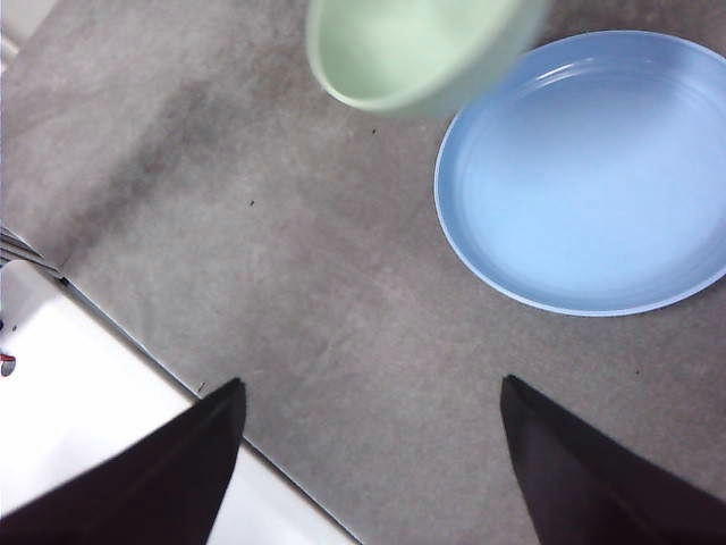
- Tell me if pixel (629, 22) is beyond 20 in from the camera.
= No.
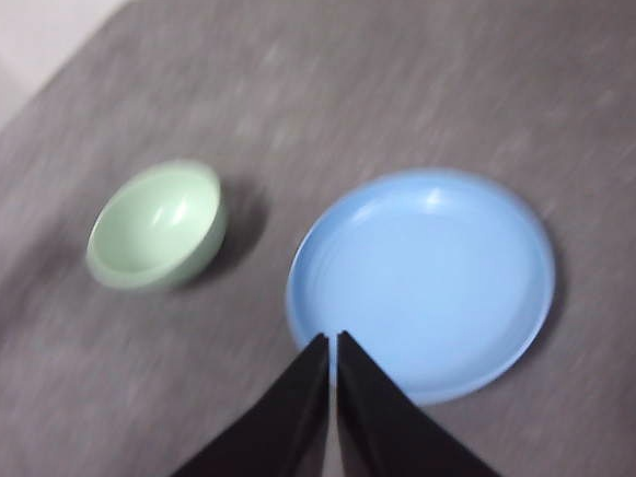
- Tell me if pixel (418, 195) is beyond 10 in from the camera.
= Yes.
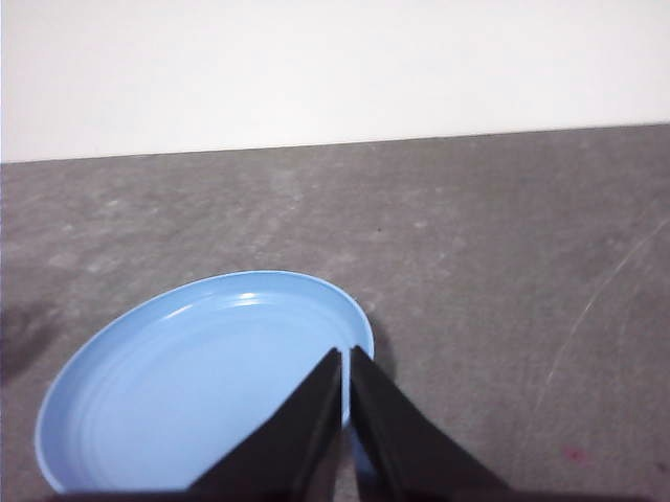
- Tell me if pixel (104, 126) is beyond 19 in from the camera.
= Yes.
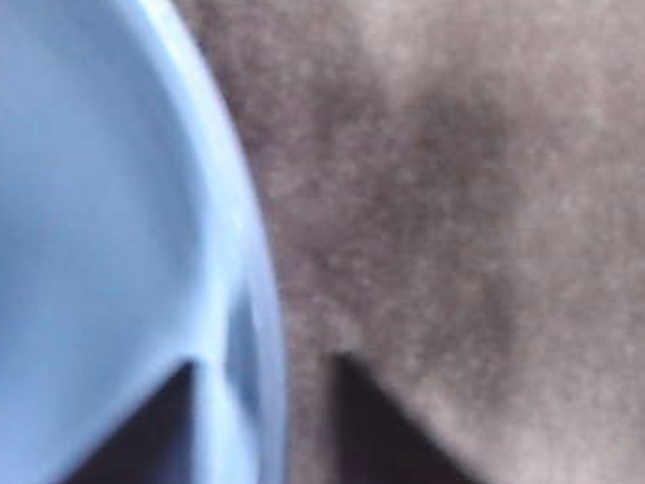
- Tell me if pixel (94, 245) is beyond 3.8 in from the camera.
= Yes.
